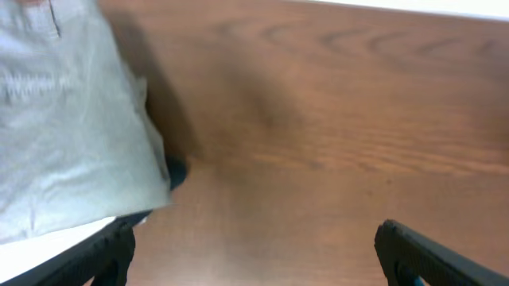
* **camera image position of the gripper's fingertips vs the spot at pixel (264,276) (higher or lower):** Higher.
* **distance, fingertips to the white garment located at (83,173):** 17.8 centimetres.
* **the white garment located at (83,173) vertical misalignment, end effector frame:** Down by 4.1 centimetres.
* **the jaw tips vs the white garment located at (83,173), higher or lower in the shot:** Lower.
